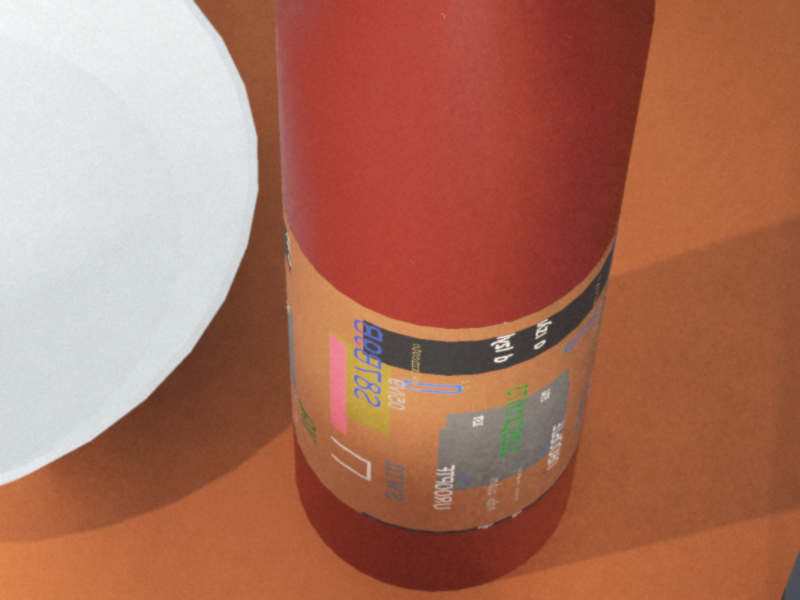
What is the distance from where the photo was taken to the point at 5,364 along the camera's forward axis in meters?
0.734

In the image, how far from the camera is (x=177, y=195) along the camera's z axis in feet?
2.525

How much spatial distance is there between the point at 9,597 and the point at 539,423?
0.593ft

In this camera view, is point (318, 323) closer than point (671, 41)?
Yes

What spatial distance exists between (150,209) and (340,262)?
0.218 metres

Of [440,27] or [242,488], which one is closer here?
[440,27]

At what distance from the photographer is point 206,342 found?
0.745 m

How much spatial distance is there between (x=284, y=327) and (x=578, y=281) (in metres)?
0.194

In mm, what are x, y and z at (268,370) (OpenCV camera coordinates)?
(-43, 23, 740)

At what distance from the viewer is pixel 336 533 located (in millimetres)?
693

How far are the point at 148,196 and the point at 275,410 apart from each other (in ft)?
0.301

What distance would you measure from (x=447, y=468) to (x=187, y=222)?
170 mm

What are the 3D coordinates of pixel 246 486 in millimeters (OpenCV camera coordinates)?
(-48, 59, 717)

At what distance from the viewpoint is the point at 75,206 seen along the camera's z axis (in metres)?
0.767

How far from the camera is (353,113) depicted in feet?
1.660

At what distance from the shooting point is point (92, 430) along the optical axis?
67.6cm

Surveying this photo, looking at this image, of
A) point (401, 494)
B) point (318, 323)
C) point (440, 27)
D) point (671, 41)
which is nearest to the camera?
point (440, 27)

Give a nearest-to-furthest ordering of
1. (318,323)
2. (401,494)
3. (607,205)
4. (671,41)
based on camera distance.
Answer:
(607,205) < (318,323) < (401,494) < (671,41)

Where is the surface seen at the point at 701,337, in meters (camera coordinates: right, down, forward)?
(0.099, 0.012, 0.749)

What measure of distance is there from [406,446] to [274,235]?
0.163m

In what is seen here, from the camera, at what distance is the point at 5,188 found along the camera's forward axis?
771mm

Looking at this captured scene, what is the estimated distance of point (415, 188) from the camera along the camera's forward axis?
0.519 m
